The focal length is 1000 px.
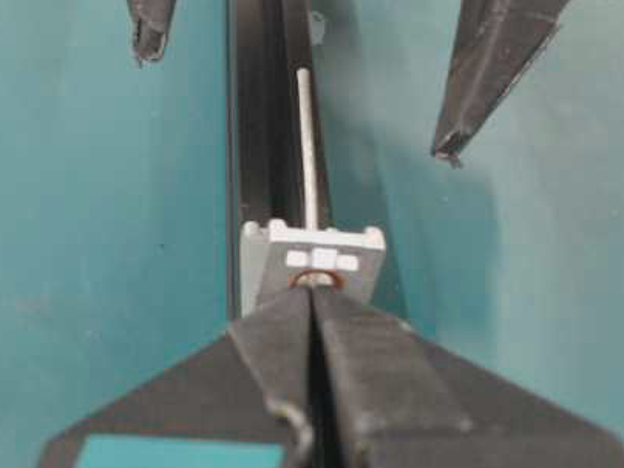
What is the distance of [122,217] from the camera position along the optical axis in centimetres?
23.9

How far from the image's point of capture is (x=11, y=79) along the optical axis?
266mm

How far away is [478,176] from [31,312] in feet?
0.425

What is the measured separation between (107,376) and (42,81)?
9.8 centimetres

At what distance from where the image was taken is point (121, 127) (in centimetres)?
26.2

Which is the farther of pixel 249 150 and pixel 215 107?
pixel 215 107

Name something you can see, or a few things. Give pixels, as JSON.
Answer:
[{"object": "wire", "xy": [306, 147]}]

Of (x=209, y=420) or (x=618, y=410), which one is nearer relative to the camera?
(x=209, y=420)

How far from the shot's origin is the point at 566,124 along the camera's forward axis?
1.006 ft

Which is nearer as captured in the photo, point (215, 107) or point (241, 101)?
point (241, 101)

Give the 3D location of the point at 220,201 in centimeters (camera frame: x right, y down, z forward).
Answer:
(-2.3, -0.8, 25.0)

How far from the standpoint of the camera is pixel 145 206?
24.4cm

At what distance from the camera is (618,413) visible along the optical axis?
231mm

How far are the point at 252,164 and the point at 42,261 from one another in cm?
5.5

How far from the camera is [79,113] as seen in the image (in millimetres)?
262

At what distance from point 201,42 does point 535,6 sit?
0.144 meters

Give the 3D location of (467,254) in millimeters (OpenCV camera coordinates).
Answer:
(40, 5, 258)

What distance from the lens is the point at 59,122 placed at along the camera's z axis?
258mm
